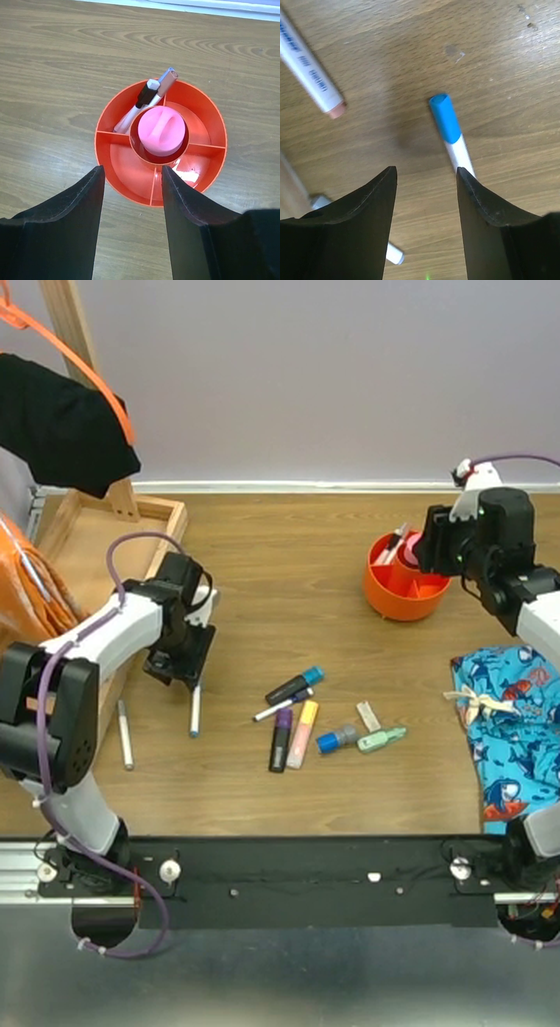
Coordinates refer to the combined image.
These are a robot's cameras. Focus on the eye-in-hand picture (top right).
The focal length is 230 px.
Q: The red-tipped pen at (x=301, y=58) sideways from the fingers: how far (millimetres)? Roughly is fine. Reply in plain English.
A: The arm's lateral step to align the jaws with the red-tipped pen at (x=301, y=58) is 63 millimetres left.
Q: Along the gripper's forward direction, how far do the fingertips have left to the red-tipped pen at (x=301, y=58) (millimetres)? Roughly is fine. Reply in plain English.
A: In the gripper's forward direction, the gap from the tips to the red-tipped pen at (x=301, y=58) measures 27 millimetres.
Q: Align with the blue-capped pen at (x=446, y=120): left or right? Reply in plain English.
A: The blue-capped pen at (x=446, y=120) is positioned to the gripper's right.
